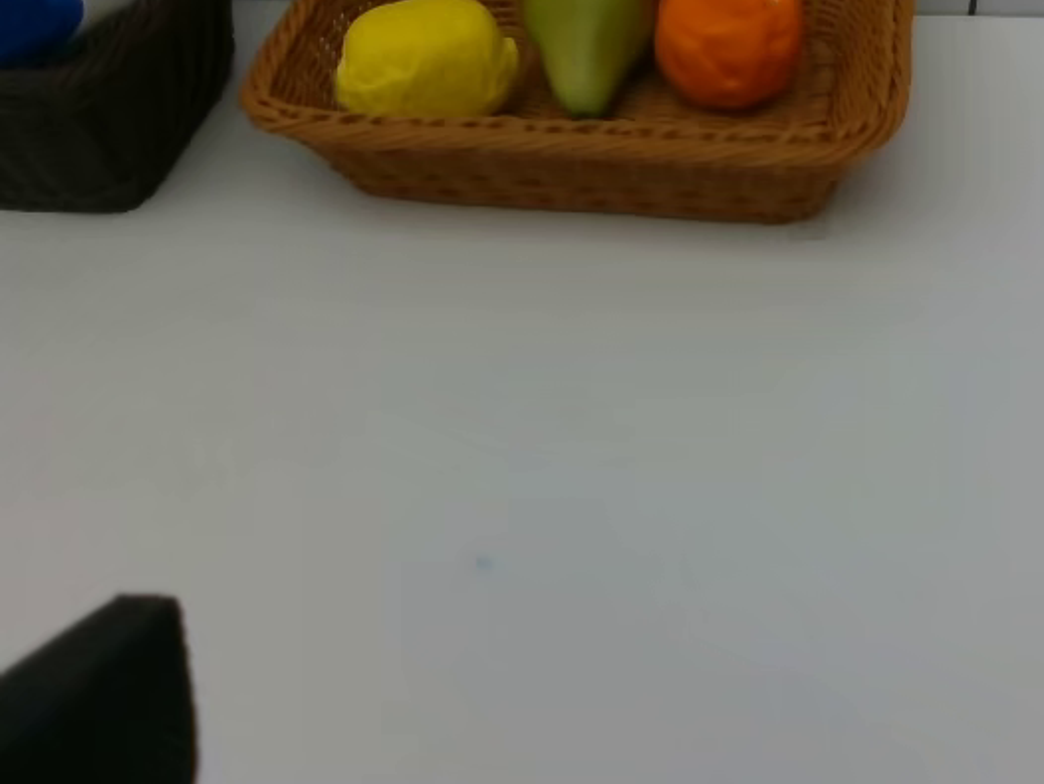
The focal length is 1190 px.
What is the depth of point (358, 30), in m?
0.56
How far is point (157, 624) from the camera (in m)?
0.11
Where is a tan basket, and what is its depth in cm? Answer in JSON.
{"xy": [596, 161], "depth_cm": 52.9}
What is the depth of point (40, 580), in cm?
45.6
